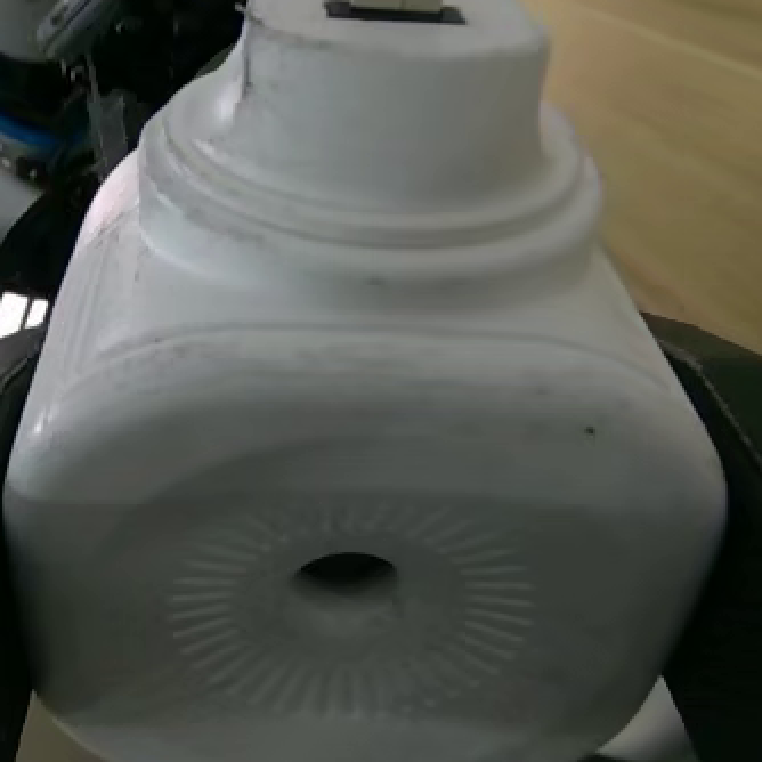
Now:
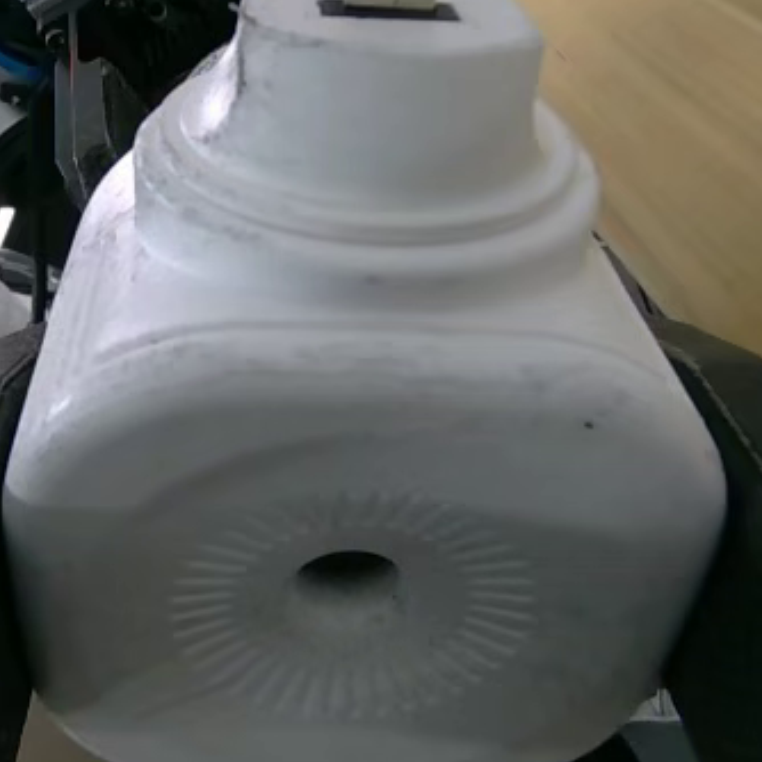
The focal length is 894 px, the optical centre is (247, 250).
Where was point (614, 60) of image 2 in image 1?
[607, 121]
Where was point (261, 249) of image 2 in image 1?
moved
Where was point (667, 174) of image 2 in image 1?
[676, 221]
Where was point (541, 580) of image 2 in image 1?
on the gripper
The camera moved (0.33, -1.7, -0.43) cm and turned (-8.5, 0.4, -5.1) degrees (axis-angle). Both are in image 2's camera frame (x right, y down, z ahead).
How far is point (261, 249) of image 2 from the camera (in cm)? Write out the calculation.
In image 1: it moved, so can't triangulate
Depth by eye ~ 6.4 cm
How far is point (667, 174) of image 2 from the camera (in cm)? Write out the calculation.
In image 1: (676, 221)
Lens distortion: small
With the camera's turn undone = (676, 221) rotated by (8.5, -0.4, 5.1) degrees = (681, 126)
Disparity in y = 126 - 174 = -48 px
Pixels from centre = 126 - 250 = -124 px
Depth = (focal length * move down - pixels from centre * move ahead) / disparity = (894 * (-1.7) - (-124) * (-0.43)) / (-48) = (-1519.8 - 53.32) / (-48) = -1573.12 / (-48) = 32.8 cm
